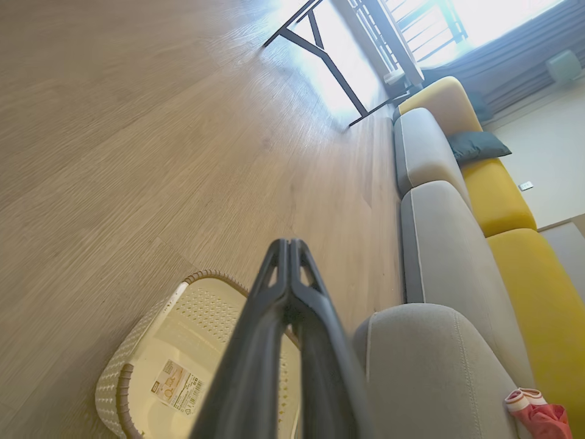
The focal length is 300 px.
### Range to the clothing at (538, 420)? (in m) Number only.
0.56

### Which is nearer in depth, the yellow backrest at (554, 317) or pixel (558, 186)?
yellow backrest at (554, 317)

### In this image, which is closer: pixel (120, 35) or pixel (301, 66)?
pixel (120, 35)

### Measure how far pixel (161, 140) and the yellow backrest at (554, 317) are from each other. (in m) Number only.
1.82

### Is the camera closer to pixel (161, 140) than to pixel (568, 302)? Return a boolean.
true

